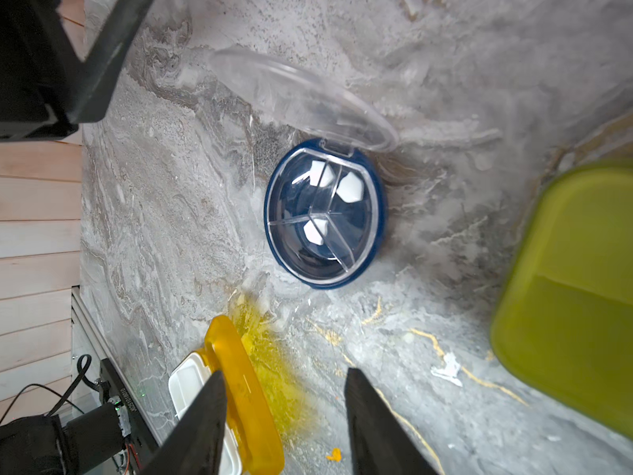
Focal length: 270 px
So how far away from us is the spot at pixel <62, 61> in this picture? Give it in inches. 3.9 in
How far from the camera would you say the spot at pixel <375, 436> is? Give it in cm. 6.9 cm
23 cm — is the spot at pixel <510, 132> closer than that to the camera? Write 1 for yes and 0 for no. 1
